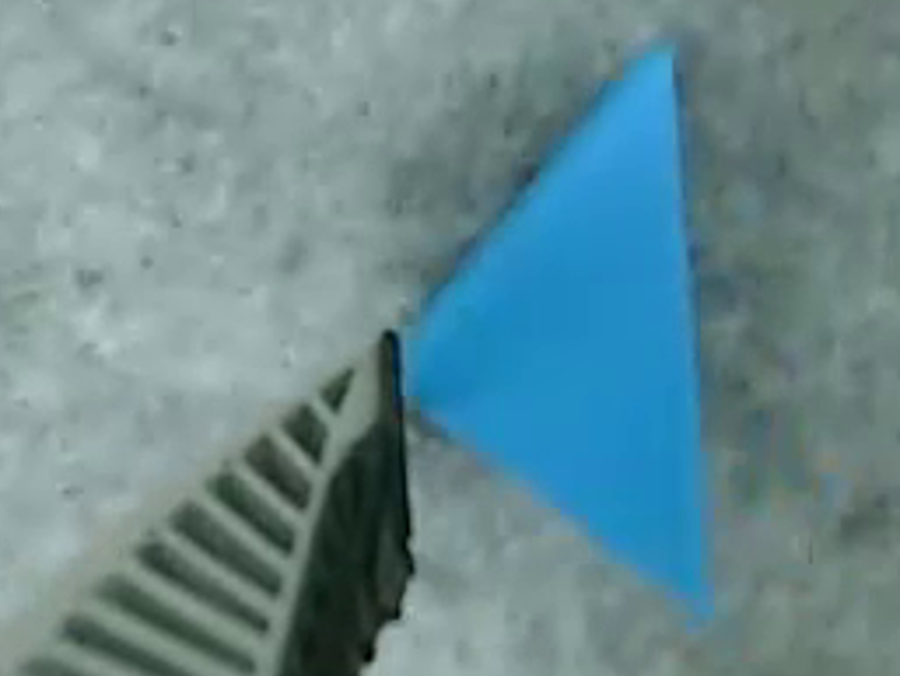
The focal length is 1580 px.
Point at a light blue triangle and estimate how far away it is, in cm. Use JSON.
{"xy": [583, 330], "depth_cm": 11.9}
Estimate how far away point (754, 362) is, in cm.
13.5
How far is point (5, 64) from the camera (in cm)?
12.5
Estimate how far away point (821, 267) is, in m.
0.133
